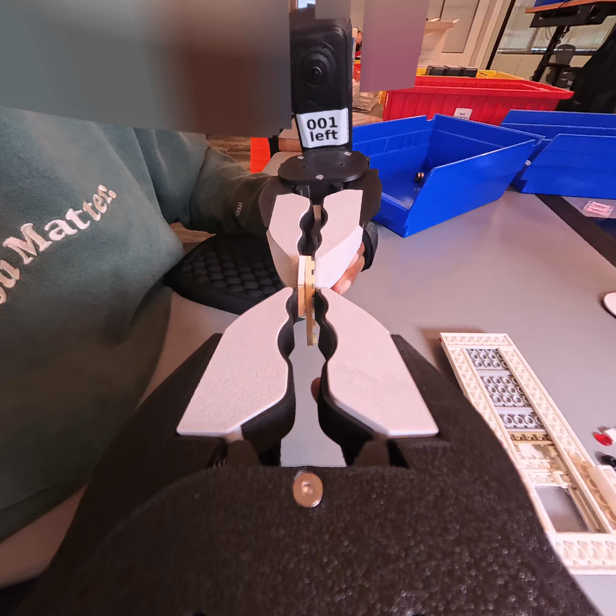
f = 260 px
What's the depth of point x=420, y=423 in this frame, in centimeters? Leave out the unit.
6.5
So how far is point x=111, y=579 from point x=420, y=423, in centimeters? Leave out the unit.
6.5
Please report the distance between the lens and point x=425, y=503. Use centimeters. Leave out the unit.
4.8
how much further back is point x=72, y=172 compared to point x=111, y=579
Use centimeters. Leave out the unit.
13.2
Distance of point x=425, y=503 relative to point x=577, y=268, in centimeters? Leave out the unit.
45.9
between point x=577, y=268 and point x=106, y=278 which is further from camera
point x=577, y=268
